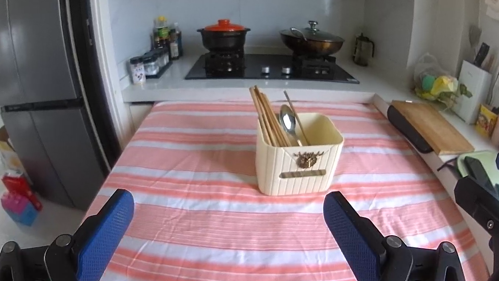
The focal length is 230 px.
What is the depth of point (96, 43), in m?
0.676
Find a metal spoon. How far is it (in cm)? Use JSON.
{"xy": [287, 117], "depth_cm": 48.2}
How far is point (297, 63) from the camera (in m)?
1.051
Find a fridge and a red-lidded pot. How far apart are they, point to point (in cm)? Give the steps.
Fridge: pixel (40, 54), depth ≈ 70.2 cm
Red-lidded pot: pixel (226, 36), depth ≈ 94.8 cm
Offset across the image ≈ 81.4 cm
Depth offset = 94.8 − 70.2 = 24.6 cm
Straight-line distance = √(offset across the image² + depth offset²) = √(81.4² + 24.6²) = 85.0 cm
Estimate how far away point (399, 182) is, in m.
0.435
